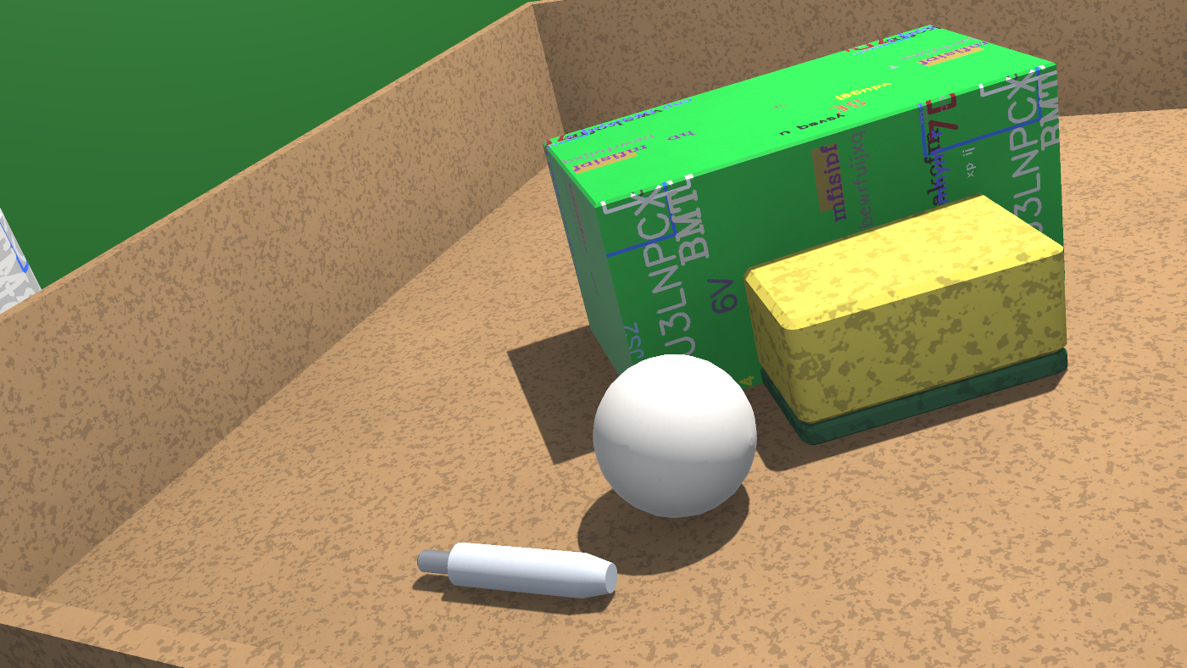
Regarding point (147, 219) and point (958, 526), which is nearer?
point (958, 526)

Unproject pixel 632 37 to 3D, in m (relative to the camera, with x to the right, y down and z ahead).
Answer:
(0.018, -0.136, 0.516)

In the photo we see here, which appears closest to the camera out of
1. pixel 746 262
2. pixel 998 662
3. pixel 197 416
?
pixel 998 662

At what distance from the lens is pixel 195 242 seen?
0.36 m

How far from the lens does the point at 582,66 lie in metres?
0.54

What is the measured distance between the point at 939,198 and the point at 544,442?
5.15 inches

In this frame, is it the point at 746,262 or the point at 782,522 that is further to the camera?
the point at 746,262

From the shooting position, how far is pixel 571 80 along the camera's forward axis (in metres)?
0.54

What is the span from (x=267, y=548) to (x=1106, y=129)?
339mm

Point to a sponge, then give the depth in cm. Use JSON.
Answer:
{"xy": [908, 318], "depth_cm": 28.0}

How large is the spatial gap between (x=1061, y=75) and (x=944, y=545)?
10.54 inches

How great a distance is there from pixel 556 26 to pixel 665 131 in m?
0.22

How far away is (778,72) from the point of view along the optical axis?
0.36m

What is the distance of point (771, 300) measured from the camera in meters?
0.29

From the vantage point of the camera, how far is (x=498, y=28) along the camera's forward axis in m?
0.51

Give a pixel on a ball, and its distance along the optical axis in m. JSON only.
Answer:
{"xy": [675, 436], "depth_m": 0.255}

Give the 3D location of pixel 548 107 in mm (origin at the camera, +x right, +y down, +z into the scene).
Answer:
(-22, -110, 546)

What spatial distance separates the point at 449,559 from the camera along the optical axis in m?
0.27

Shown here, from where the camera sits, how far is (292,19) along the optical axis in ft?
2.76
